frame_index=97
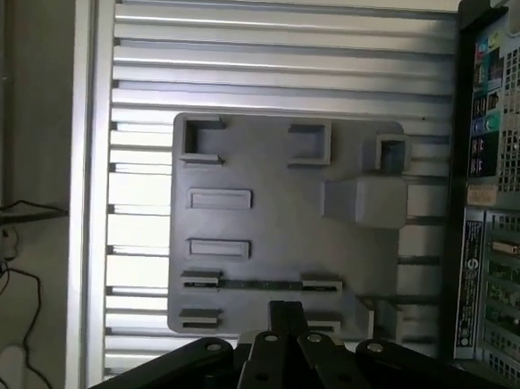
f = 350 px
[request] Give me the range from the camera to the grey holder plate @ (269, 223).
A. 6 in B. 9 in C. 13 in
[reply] C
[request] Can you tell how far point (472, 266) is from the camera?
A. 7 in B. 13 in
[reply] B
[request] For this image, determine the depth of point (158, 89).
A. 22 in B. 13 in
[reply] B
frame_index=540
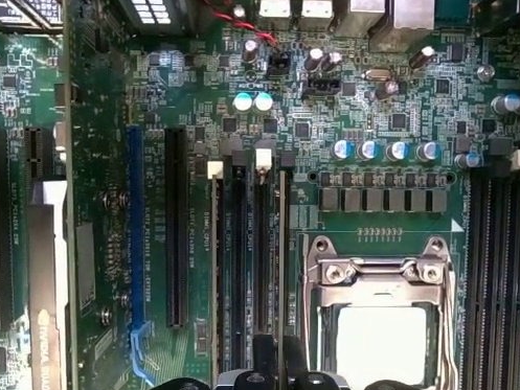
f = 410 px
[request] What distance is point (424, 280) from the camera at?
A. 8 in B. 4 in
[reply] A
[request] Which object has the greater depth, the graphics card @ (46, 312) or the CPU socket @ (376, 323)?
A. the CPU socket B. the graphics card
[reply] A
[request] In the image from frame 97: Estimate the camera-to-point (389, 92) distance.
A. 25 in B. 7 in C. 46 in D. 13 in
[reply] D
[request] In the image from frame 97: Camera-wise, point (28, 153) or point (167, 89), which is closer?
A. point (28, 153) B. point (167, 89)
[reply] B
